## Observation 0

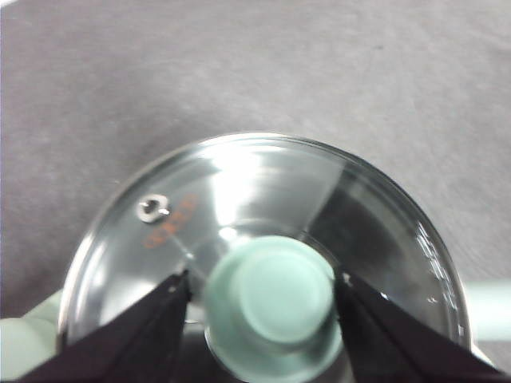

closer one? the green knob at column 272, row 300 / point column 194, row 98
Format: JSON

{"value": "green knob at column 272, row 300"}

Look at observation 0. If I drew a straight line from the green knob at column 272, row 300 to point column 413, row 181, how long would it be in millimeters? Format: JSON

{"value_mm": 271}

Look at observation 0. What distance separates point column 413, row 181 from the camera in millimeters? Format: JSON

{"value_mm": 333}

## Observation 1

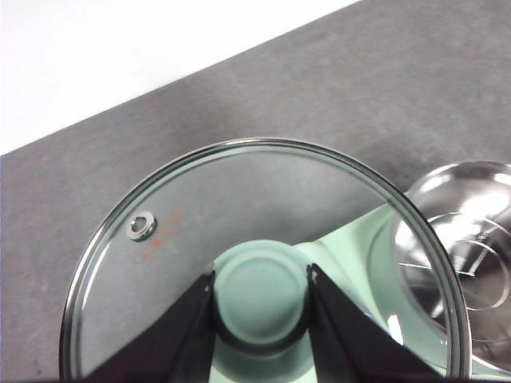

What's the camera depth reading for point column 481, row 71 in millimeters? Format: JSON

{"value_mm": 511}

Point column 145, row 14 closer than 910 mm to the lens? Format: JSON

{"value": true}

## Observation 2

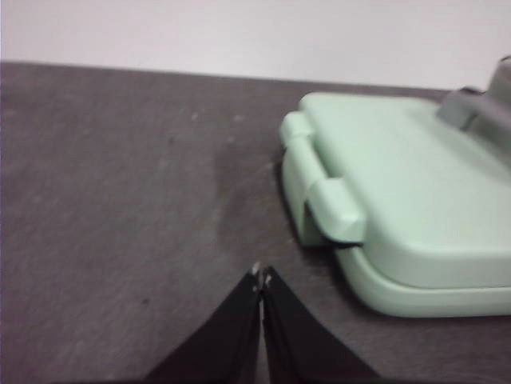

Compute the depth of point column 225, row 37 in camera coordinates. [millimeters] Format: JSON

{"value_mm": 653}

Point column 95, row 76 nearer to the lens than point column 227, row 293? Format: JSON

{"value": false}

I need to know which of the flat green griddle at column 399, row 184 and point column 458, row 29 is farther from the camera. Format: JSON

{"value": "point column 458, row 29"}

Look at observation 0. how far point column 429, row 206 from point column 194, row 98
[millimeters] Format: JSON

{"value_mm": 240}

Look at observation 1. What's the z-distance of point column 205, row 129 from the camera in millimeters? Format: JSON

{"value_mm": 487}

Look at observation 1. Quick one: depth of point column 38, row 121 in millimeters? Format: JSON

{"value_mm": 465}

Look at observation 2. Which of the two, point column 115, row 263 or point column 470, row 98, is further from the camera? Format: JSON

{"value": "point column 470, row 98"}

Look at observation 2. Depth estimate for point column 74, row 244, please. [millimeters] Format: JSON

{"value_mm": 294}

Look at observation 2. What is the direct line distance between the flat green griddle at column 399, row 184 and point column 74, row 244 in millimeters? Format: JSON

{"value_mm": 255}

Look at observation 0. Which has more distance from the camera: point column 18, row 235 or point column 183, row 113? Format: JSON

{"value": "point column 183, row 113"}

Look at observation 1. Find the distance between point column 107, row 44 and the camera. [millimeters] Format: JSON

{"value_mm": 424}

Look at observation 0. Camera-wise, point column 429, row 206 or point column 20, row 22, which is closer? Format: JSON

{"value": "point column 429, row 206"}

